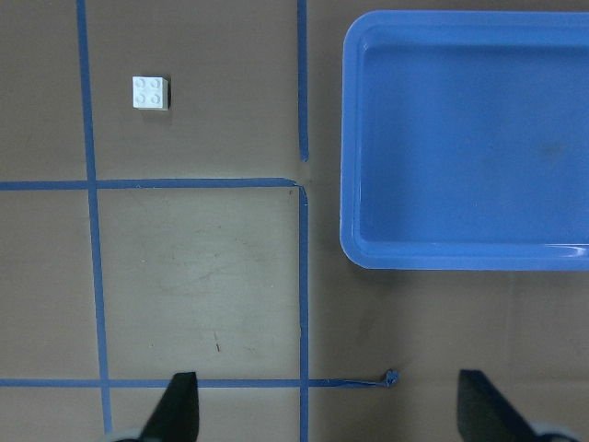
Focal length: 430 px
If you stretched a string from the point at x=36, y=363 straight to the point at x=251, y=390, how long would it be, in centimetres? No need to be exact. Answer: Close to 26 cm.
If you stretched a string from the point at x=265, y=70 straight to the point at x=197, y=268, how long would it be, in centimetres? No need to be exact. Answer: Close to 24 cm.
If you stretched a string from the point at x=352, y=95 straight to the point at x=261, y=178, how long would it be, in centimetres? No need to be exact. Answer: Close to 13 cm.
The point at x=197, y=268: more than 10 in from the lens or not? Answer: yep
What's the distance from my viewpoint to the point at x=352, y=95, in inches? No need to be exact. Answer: Looks like 17 in.
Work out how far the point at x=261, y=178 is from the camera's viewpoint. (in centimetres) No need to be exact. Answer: Depth: 48 cm.
